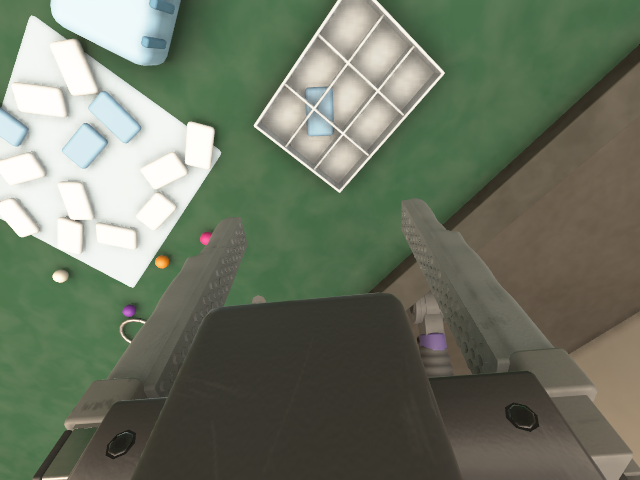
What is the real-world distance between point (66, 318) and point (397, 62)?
1.915 ft

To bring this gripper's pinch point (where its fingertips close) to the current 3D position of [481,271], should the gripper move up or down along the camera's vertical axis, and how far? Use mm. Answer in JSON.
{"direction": "down", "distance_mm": 19}

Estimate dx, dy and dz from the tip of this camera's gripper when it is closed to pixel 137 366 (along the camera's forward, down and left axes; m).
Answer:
(-0.084, 0.041, 0.048)

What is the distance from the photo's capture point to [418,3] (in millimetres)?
313

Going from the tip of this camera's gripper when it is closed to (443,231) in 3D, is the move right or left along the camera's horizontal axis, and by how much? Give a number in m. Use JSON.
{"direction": "right", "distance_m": 0.048}

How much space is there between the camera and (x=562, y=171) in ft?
1.207

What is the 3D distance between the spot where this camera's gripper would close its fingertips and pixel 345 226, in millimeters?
262

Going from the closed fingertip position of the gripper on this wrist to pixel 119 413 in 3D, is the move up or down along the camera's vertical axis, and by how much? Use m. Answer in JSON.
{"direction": "down", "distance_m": 0.041}

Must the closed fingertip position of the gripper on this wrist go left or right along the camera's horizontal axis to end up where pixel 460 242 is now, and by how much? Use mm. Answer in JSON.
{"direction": "right", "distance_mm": 51}

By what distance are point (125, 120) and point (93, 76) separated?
0.049 metres

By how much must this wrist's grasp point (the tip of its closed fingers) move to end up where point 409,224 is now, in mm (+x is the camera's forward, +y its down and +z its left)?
(-18, 2, -40)

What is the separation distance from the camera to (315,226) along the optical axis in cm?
42.8

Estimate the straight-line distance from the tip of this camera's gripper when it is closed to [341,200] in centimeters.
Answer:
24.7

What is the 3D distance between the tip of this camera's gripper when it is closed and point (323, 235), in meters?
0.266

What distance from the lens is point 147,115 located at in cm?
36.0

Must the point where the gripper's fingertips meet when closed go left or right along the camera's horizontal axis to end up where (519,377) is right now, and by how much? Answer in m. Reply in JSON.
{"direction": "right", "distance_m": 0.035}

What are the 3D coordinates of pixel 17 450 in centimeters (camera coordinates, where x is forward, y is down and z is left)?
(67.6, 43.6, 62.7)

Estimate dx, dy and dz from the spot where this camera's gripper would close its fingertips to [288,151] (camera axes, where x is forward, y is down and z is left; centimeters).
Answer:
(18.7, -8.8, 3.5)

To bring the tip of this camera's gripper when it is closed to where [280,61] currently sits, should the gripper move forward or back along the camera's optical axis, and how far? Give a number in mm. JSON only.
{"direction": "forward", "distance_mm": 168}

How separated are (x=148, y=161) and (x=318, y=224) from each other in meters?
0.217
